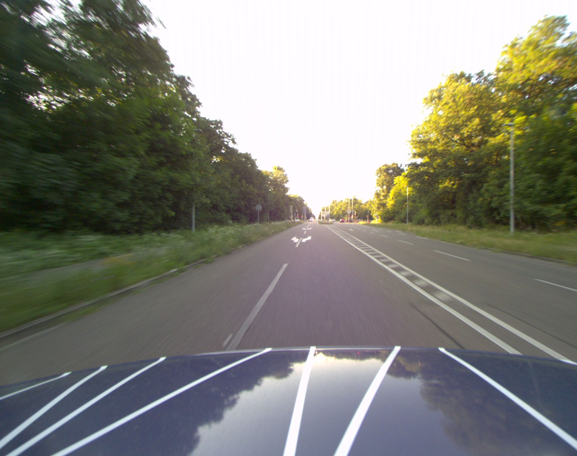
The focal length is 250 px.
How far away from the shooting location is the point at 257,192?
136 ft

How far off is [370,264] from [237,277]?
4.43 meters

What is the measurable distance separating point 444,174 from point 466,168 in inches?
82.4

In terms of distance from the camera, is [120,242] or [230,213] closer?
[120,242]

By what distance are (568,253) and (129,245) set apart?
18618 millimetres

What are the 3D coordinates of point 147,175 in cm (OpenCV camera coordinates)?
(-762, -290, 1460)

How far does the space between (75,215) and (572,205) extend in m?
27.5

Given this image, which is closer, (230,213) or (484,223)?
(484,223)

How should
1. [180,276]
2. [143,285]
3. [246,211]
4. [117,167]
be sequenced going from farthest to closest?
[246,211]
[117,167]
[180,276]
[143,285]

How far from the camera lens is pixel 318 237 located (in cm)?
2029

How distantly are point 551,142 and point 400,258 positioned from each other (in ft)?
54.5

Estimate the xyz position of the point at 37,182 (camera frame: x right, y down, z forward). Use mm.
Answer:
(-8363, -1560, 9328)

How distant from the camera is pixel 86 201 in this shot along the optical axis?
12.0 m

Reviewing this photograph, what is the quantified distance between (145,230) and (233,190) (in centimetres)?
2363

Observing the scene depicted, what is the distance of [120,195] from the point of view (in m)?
12.9

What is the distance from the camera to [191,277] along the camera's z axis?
7944 mm

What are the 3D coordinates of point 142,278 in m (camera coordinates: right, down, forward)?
(-3.81, 1.33, 7.14)

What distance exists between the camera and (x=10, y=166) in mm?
8587

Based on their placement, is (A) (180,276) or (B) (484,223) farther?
(B) (484,223)

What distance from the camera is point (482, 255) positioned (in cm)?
1086

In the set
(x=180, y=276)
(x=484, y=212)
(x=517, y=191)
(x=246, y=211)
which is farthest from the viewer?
(x=246, y=211)

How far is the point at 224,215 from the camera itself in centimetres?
3020

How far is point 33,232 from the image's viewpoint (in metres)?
10.6
